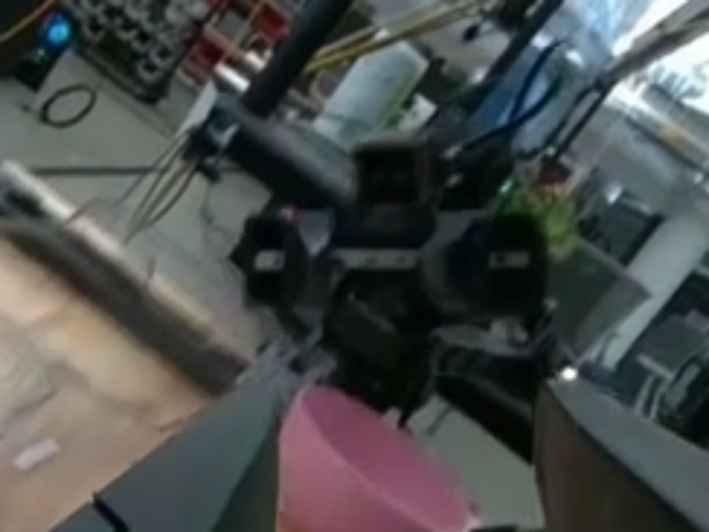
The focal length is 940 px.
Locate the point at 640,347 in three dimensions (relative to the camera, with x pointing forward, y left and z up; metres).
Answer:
(5.170, -1.553, -0.442)

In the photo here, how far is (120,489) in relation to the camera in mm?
76

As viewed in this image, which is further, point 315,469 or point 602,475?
point 315,469

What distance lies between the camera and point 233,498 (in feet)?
0.253

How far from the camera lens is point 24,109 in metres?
4.567

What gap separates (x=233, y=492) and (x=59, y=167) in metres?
4.263

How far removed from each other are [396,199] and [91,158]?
4.183 m

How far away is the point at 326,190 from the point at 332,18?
0.248 metres

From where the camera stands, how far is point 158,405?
66.8cm

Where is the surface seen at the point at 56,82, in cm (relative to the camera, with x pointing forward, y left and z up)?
(515.3, 165.2, 101.4)

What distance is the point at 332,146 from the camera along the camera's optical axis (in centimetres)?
146.9

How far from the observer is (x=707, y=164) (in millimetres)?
5084

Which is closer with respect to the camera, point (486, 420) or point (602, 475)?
point (602, 475)

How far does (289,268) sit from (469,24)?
0.831m

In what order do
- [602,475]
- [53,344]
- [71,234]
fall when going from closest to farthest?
[602,475], [53,344], [71,234]

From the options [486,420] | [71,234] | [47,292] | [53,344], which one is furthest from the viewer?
[486,420]

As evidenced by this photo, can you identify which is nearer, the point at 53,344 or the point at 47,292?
the point at 53,344

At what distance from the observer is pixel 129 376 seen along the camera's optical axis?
2.238ft

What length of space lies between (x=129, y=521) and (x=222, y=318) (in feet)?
2.682

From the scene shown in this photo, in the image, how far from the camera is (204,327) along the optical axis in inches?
32.82

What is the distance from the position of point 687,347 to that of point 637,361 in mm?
270

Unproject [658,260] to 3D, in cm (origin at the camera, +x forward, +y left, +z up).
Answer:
(507.0, -161.8, 3.2)

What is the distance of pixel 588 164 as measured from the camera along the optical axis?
513.3 cm
